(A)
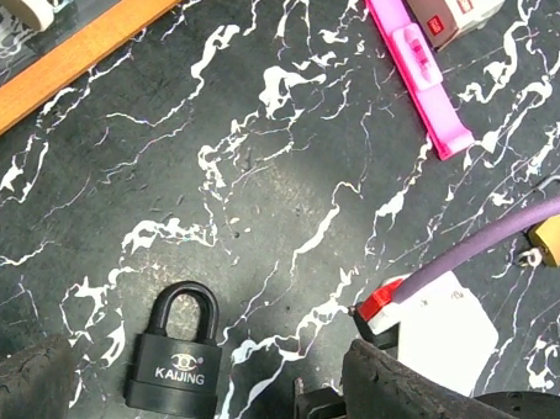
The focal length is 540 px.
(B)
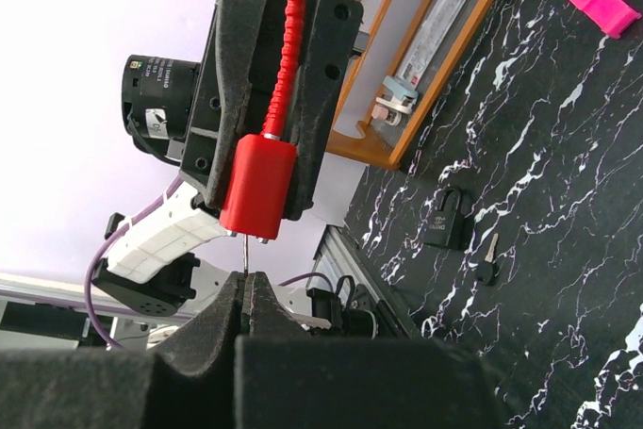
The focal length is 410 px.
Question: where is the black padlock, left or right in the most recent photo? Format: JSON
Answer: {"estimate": "right"}

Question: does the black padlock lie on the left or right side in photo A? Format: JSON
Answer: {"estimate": "left"}

